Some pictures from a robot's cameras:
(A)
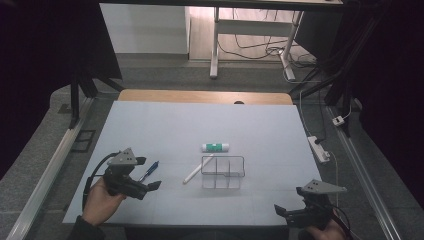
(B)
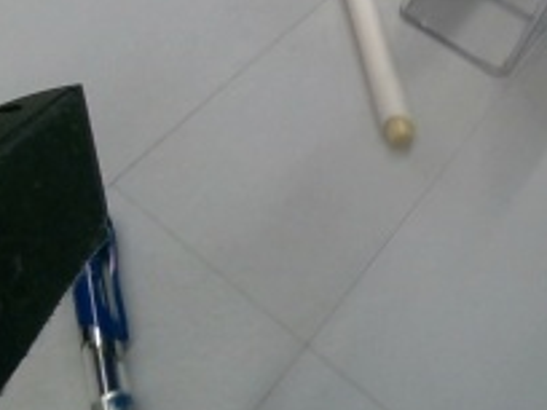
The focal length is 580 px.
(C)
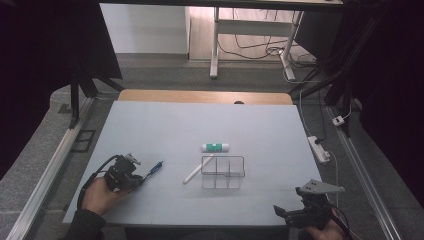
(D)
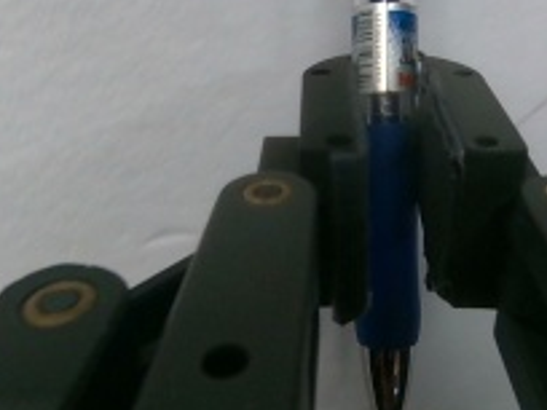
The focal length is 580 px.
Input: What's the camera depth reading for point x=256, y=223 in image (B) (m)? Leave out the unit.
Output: 0.213
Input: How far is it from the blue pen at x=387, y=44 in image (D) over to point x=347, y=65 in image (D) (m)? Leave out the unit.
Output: 0.008
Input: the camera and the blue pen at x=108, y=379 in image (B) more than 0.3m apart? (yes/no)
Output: No
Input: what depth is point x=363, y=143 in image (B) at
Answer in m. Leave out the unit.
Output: 0.229
